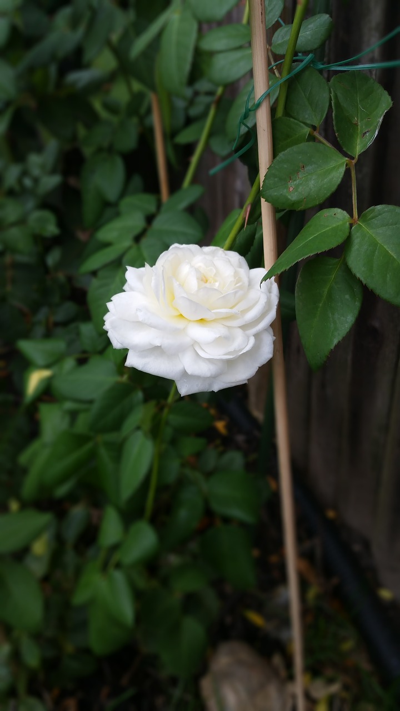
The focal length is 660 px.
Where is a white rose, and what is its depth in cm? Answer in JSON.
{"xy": [195, 319], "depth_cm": 30.6}
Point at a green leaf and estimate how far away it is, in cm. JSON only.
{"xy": [325, 306], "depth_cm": 31.7}
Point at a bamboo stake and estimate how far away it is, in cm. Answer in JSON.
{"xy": [160, 149], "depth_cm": 58.3}
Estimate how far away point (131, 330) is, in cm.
30.8
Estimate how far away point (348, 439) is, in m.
0.614
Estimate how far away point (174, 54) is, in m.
0.491
